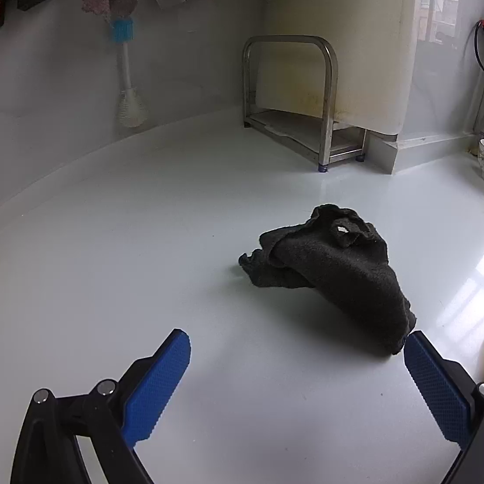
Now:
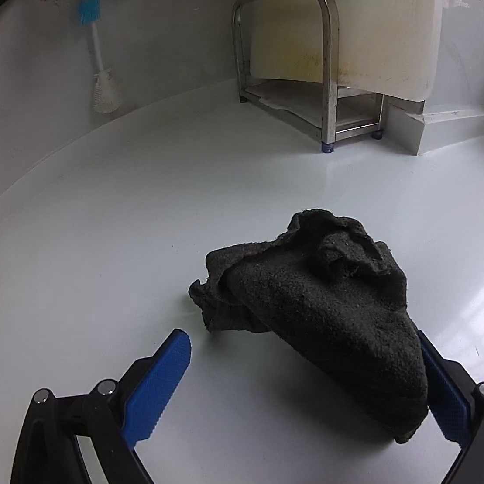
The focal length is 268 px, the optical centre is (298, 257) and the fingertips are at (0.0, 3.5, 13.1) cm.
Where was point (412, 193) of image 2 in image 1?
[387, 202]
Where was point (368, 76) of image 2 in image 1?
[356, 114]
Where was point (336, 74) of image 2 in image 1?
[332, 112]
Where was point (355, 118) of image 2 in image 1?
[344, 145]
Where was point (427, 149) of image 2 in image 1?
[400, 169]
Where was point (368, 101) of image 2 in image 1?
[354, 132]
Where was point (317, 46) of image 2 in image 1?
[319, 88]
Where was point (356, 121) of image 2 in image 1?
[345, 147]
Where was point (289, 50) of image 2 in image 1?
[293, 88]
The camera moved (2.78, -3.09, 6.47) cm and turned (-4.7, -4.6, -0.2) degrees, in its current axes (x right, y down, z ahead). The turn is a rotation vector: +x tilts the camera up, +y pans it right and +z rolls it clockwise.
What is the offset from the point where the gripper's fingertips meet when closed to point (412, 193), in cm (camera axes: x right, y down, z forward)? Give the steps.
In image 1: (387, 202)
Lens distortion: noticeable, but triangulation still works here
Without the rotation = (387, 202) rotated by (4.7, 4.6, 0.2) degrees = (414, 177)
Disparity in y = 177 - 193 = -16 px
Pixels from centre = 177 - 257 = -80 px
Depth = (focal length * move down - pixels from centre * move ahead) / disparity = (268 * (-3.09) - (-80) * 6.47) / (-16) = (-828.12 - (-517.6)) / (-16) = -310.52 / (-16) = 19.4 cm
Right of the camera ≈ 9.0 cm
Down from the camera ≈ -5.0 cm
Offset = (right, down, depth) - fingertips = (9.0, -5.0, 19.4) - (0.0, 3.5, 13.1) = (9.0, -8.5, 6.3) cm
Between the fingers? no
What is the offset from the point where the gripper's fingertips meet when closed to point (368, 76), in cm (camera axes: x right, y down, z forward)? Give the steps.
In image 1: (356, 114)
Lens distortion: too large to triangulate
Depth ≈ 16.3 cm
Right of the camera ≈ 5.2 cm
Down from the camera ≈ -13.6 cm
Offset = (right, down, depth) - fingertips = (5.2, -13.6, 16.3) - (0.0, 3.5, 13.1) = (5.2, -17.1, 3.2) cm
Between the fingers? no
